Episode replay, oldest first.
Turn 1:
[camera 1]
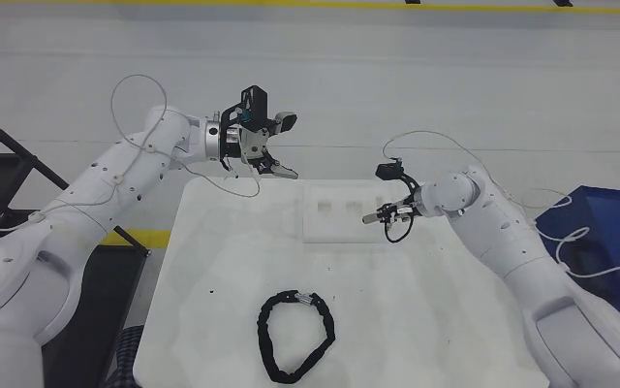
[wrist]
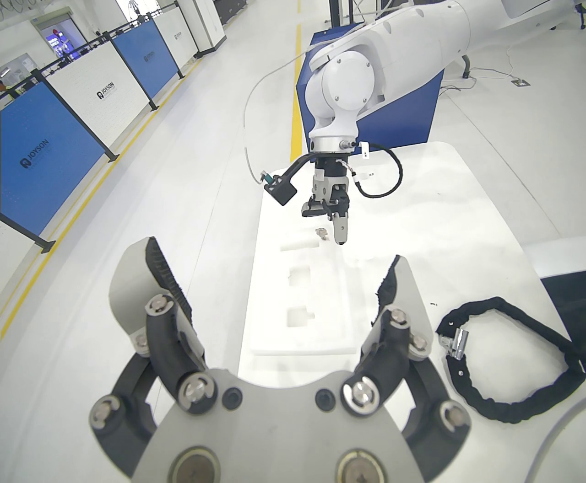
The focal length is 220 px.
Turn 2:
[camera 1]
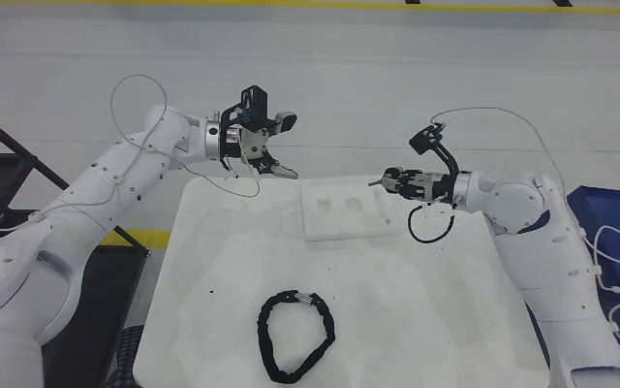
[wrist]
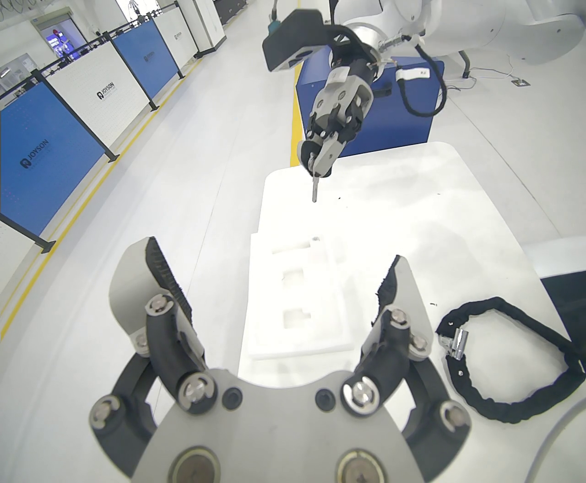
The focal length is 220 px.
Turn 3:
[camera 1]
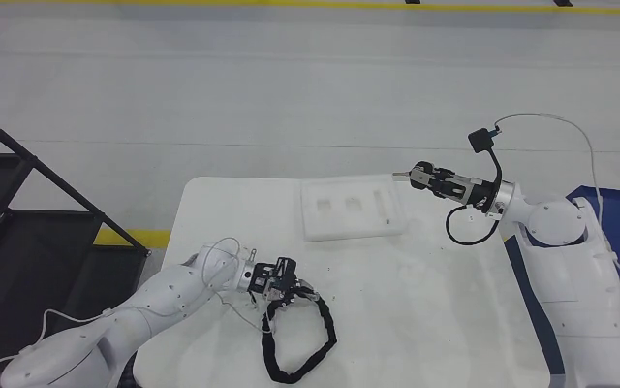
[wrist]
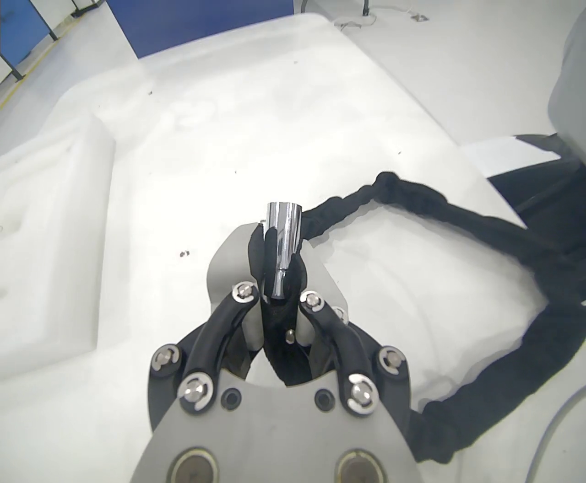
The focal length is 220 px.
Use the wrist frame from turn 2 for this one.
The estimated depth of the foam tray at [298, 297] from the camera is 461mm.
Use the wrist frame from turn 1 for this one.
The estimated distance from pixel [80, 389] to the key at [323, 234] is 1609mm.
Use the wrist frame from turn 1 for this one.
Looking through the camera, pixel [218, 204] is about 1723mm away.
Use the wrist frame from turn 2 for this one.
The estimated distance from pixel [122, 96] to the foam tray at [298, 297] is 4249mm.
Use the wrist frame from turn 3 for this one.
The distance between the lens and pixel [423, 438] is 106mm.
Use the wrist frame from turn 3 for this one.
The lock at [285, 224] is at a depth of 118mm.
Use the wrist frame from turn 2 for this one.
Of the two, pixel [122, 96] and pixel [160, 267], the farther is pixel [122, 96].
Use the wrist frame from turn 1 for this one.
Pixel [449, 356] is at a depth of 344mm.
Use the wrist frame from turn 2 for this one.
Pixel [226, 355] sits 1059mm from the camera.
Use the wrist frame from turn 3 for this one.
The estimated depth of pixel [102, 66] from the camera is 2029mm.
